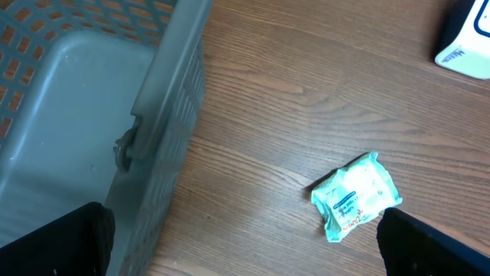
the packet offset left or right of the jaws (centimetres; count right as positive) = 14.9
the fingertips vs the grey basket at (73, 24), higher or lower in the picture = lower
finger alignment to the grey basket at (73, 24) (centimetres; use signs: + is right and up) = [-23.5, 2.3]
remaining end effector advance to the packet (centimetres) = 21.8
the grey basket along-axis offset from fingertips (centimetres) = 33.5
